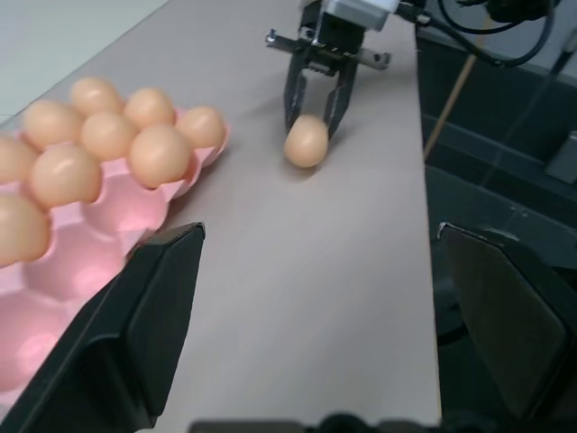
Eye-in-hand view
From the lens, the point at x=351, y=199 is about 28 centimeters away.
In the depth comparison of the point at x=412, y=398 and the point at x=191, y=174, the closer one is the point at x=412, y=398.
The distance from the camera to the point at x=148, y=315 is 6 centimeters.
Seen from the camera, the point at x=81, y=280 lies at a depth of 20 centimeters.
Looking at the point at x=196, y=234 and the point at x=63, y=168, what sits nearer the lens is the point at x=196, y=234.
